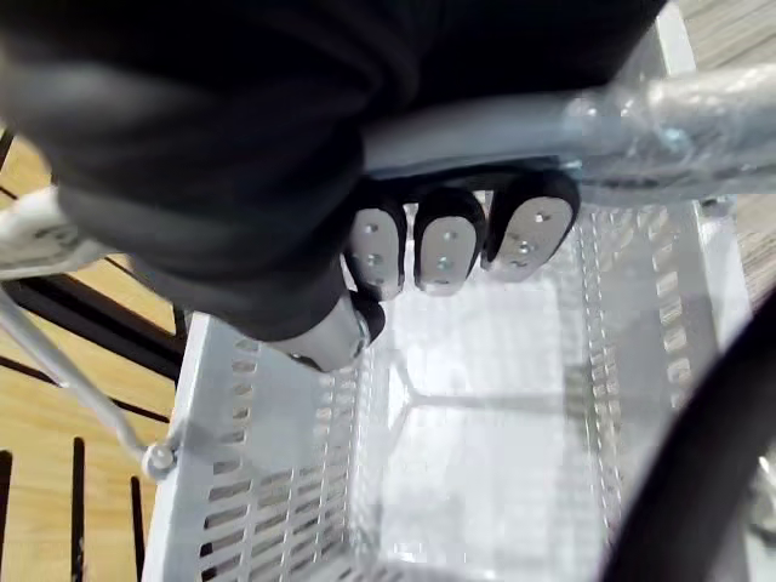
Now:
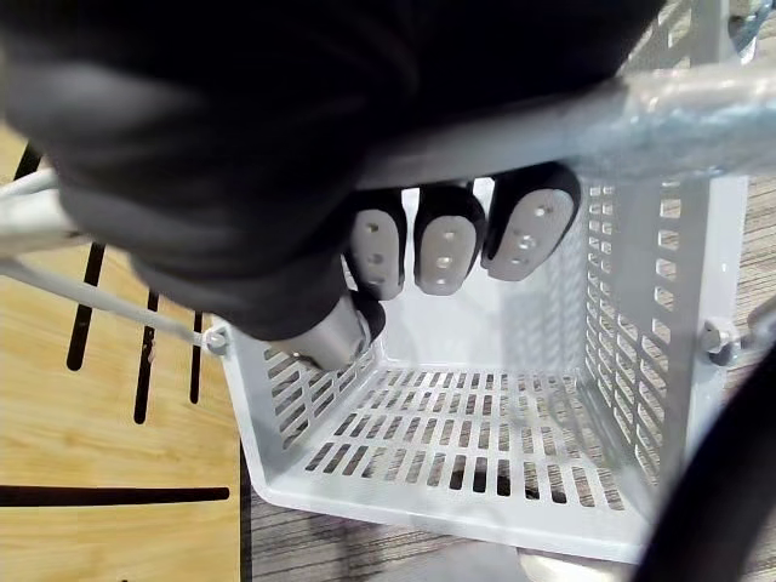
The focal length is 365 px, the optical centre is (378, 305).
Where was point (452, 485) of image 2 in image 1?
out of view
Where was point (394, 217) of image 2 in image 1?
on the gripper
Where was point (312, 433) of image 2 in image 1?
out of view
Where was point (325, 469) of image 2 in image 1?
out of view
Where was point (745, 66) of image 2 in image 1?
moved
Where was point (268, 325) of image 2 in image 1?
on the gripper
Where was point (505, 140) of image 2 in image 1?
moved
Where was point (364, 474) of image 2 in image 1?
out of view
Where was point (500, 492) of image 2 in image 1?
out of view
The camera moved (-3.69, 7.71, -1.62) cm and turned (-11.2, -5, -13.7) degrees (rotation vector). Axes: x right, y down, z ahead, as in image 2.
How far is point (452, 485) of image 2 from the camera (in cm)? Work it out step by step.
Same point in image 1: out of view, so can't triangulate
Estimated depth ≈ 25.7 cm
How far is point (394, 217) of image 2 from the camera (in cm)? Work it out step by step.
Same point in image 1: it moves with the camera, so can't triangulate
Estimated depth ≈ 8.4 cm
